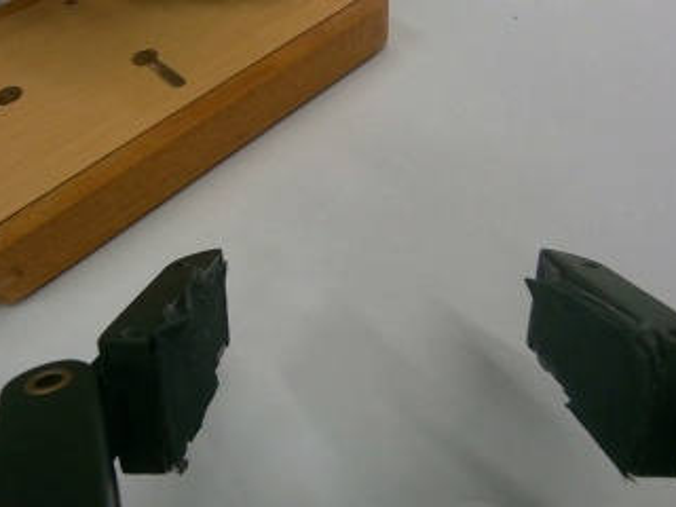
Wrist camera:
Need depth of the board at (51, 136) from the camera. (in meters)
0.145 meters
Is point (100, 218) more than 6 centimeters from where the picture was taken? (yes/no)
Yes
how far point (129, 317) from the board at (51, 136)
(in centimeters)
10.7 centimeters
